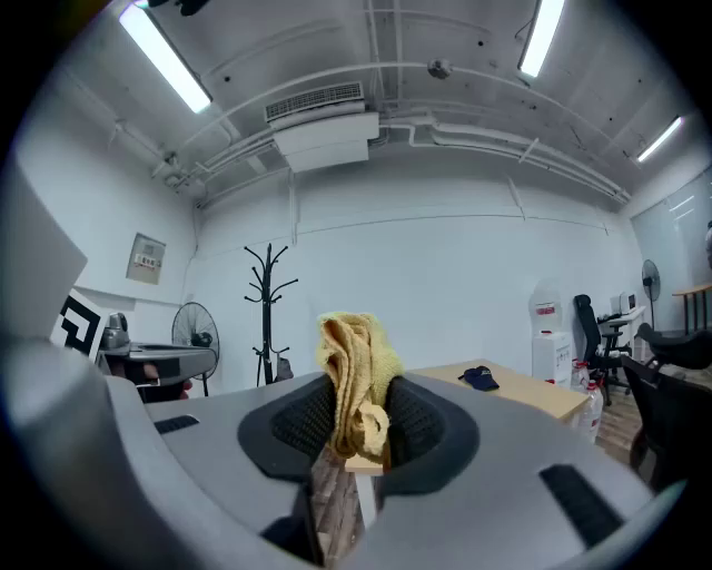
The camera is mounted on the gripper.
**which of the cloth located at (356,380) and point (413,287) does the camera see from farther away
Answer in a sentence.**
Checking the cloth located at (356,380) against point (413,287), the farther from the camera turns out to be point (413,287).

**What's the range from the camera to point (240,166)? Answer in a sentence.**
Relative to the camera, point (240,166) sits at a depth of 183cm.

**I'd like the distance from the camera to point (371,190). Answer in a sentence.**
The estimated depth of point (371,190) from the camera is 184cm.

